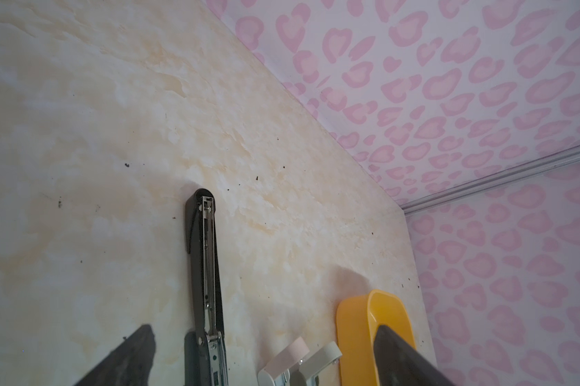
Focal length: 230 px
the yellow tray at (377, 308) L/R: Right
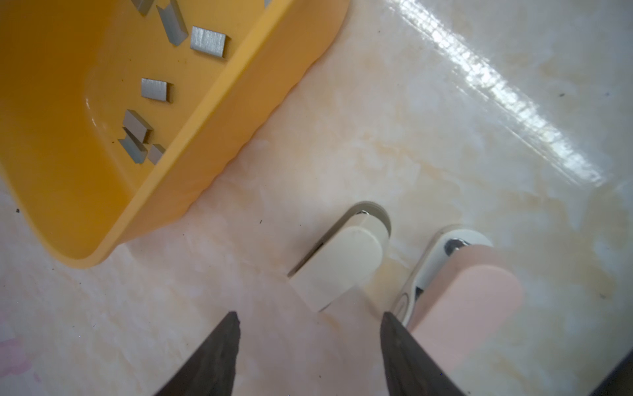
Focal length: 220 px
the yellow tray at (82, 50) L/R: Left
